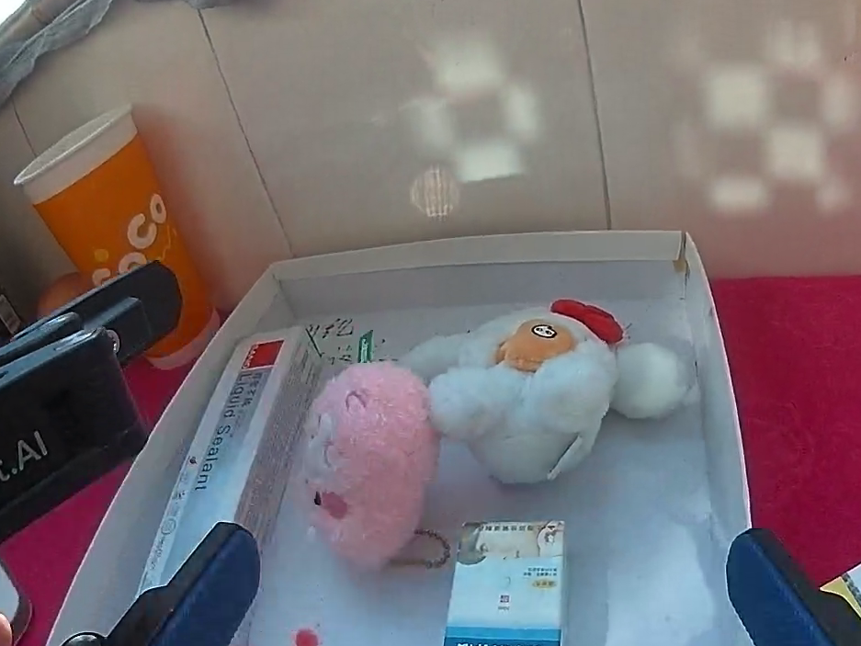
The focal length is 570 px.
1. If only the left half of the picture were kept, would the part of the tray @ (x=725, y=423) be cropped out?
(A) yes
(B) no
A
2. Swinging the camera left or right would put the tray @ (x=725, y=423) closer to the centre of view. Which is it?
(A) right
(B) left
A
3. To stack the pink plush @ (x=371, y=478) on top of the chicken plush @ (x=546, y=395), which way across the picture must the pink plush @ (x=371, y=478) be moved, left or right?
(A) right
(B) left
A
